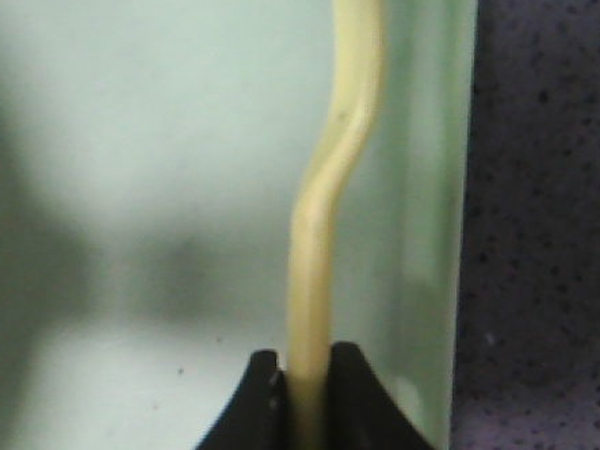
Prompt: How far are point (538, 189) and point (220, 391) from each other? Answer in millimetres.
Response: 82

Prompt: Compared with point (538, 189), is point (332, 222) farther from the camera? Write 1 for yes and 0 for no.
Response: 0

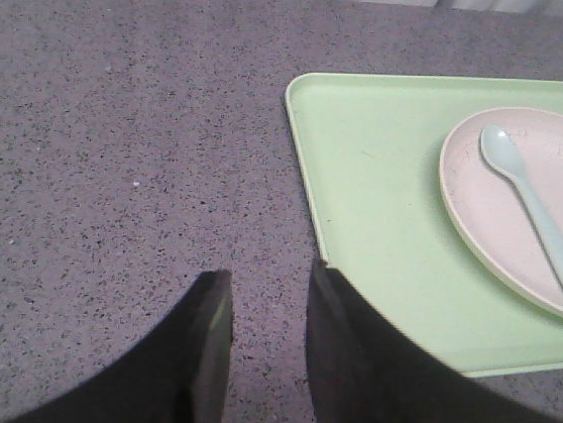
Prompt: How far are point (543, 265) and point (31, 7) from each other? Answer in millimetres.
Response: 470

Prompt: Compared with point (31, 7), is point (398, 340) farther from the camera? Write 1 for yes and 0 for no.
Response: 0

